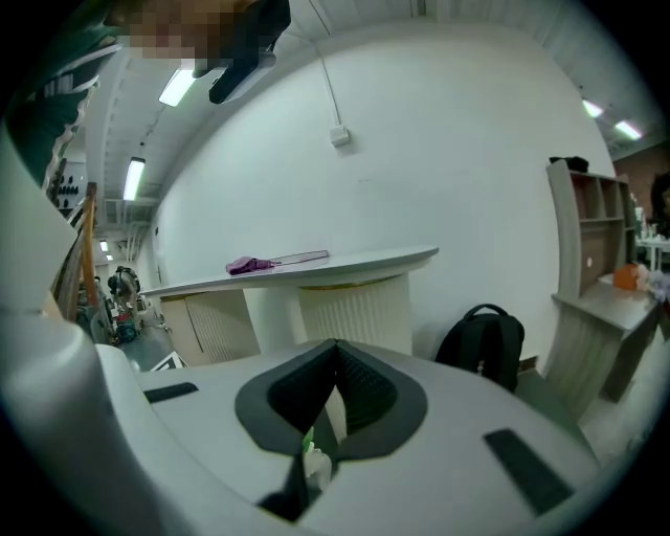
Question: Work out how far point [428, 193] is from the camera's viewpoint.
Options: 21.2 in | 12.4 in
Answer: 21.2 in

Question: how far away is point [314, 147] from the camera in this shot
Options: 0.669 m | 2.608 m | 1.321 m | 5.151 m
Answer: 0.669 m

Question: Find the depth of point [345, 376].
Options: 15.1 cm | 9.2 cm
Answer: 9.2 cm

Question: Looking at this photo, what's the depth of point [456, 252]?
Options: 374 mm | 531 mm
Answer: 531 mm

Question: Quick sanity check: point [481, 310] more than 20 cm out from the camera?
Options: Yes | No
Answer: Yes

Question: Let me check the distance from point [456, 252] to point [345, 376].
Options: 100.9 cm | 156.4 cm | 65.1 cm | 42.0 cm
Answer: 65.1 cm

